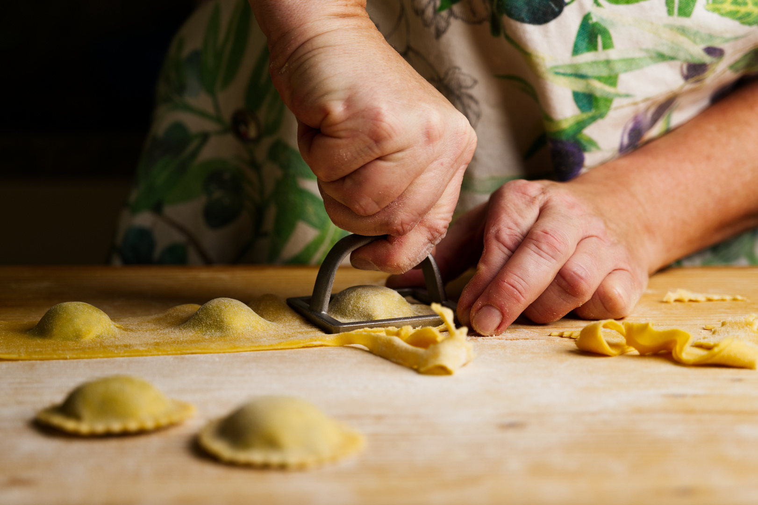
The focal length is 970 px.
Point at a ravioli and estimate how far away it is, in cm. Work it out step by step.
Pixel: (278, 435)
Opposite edges: (199, 435), (361, 437)
Apparent size = √((361 − 199)² + (437 − 435)²) = 162 px
Actual size ≈ 5.7 cm
Depth = focal length × actual size / apparent size = 970 × 5.7 / 162 = 34.1 cm
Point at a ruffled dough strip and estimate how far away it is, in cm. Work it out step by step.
Pixel: (416, 346)
Opposite edges: (331, 336), (472, 349)
Apparent size = √((472 − 331)² + (349 − 336)²) = 142 px
Actual size ≈ 6.1 cm
Depth = focal length × actual size / apparent size = 970 × 6.1 / 142 = 41.7 cm
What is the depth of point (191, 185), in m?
0.702
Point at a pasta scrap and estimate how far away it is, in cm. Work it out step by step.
Pixel: (699, 296)
Opposite edges: (663, 296), (747, 299)
Apparent size = √((747 − 663)² + (299 − 296)²) = 84 px
Actual size ≈ 4.6 cm
Depth = focal length × actual size / apparent size = 970 × 4.6 / 84 = 53.1 cm
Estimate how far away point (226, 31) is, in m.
0.685
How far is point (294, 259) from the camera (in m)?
0.661
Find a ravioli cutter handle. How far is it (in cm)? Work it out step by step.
Pixel: (346, 249)
Opposite edges: (319, 272), (440, 275)
Apparent size = √((440 − 319)² + (275 − 272)²) = 121 px
Actual size ≈ 5.9 cm
Depth = focal length × actual size / apparent size = 970 × 5.9 / 121 = 47.3 cm
